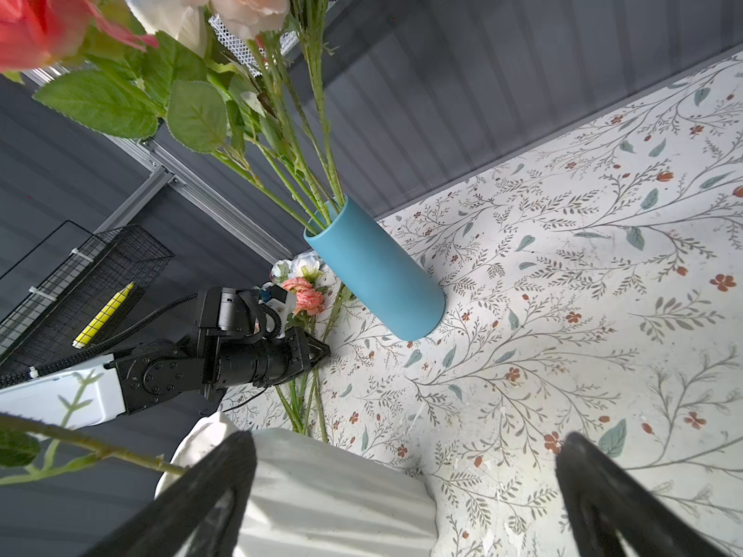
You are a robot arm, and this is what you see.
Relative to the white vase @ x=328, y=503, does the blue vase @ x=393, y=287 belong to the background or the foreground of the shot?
the background

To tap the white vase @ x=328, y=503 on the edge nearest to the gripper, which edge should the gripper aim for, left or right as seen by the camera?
right

